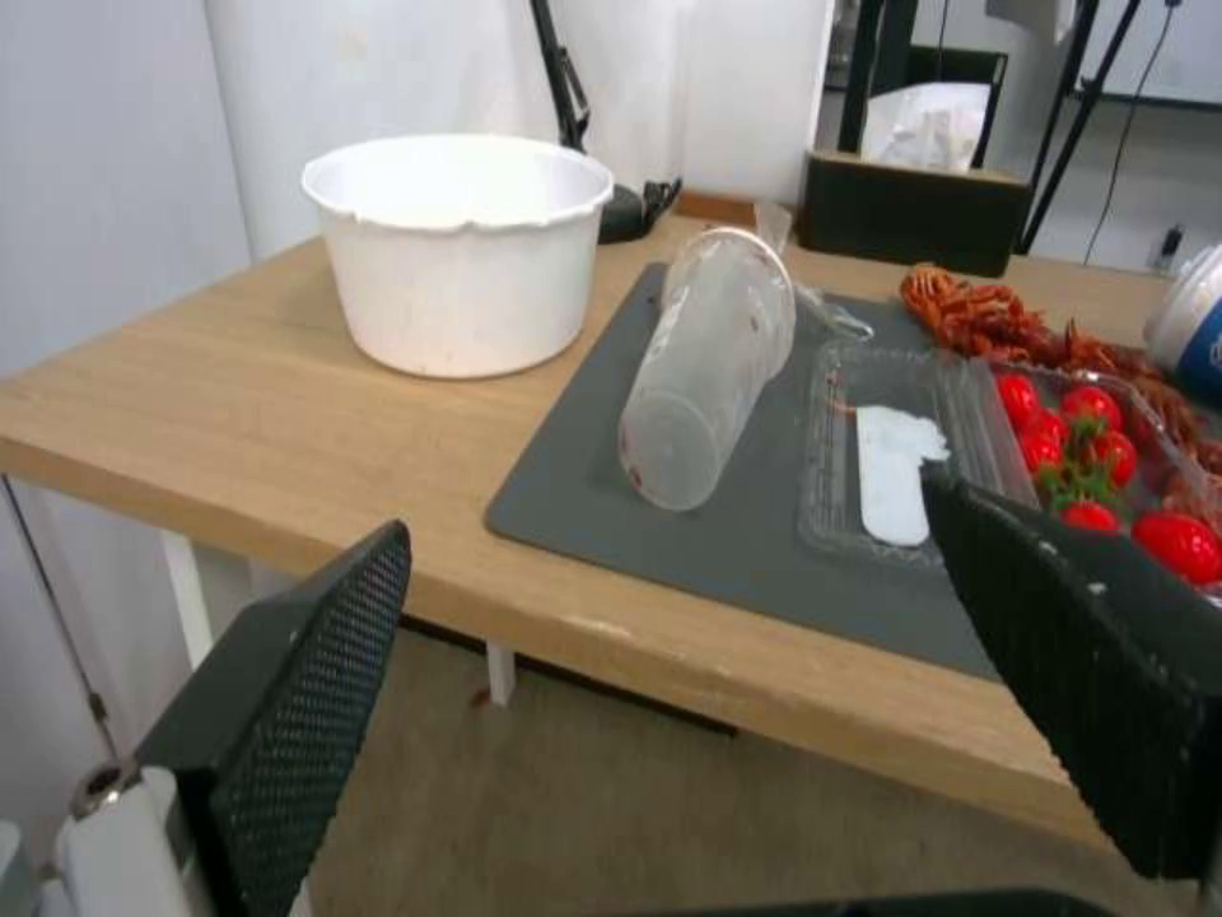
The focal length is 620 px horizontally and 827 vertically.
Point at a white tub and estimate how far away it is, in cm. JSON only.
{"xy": [460, 237], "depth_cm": 37.7}
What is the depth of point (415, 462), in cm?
36.3
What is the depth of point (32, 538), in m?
0.928
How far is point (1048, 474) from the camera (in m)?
0.345
